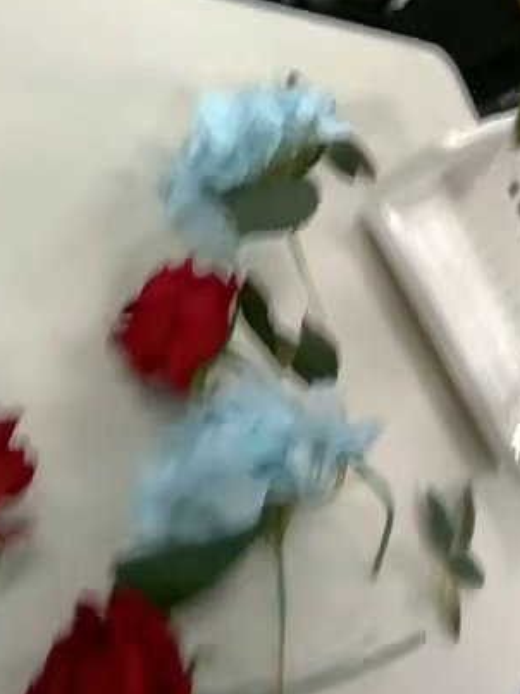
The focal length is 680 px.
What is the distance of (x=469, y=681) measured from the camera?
57.5cm

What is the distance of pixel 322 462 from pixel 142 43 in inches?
14.90

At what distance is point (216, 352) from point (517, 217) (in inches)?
22.48

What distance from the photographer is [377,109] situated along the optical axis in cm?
81.0

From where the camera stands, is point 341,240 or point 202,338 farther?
point 341,240

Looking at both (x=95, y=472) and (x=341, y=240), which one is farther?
(x=341, y=240)

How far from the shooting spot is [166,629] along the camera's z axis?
33.5 centimetres

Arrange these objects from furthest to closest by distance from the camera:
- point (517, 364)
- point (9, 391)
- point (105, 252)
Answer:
point (517, 364), point (105, 252), point (9, 391)

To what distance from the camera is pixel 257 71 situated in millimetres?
658

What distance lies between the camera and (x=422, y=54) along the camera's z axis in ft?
3.20

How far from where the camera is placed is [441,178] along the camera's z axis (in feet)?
2.67

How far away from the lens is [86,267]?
1.459 ft

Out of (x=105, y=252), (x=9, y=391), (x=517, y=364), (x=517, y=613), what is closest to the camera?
(x=9, y=391)

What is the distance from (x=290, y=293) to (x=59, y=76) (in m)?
0.25

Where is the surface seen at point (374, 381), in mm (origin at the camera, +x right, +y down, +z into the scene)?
(105, 31, 621)

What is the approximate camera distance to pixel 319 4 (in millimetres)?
2046

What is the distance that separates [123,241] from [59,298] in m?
0.07

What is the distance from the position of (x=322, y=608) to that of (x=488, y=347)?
41.3 centimetres

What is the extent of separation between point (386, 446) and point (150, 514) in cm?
27.2

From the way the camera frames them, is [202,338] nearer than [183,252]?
Yes

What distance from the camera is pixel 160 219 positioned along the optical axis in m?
0.50

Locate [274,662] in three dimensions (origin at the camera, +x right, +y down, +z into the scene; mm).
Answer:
(10, 204, 446)

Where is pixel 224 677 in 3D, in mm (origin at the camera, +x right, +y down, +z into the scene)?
(-21, 200, 418)
